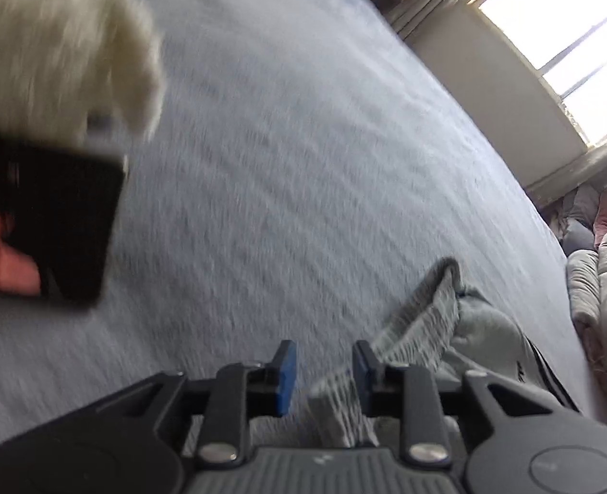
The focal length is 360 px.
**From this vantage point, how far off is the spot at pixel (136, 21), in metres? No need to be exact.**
0.13 m

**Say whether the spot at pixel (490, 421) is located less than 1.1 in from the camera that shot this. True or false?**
False

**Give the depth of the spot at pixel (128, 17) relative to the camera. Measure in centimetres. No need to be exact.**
13 cm

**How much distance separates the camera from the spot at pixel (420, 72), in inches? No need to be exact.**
46 in

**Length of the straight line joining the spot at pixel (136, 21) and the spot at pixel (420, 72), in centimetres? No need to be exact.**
127 cm

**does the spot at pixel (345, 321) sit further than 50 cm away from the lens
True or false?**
False

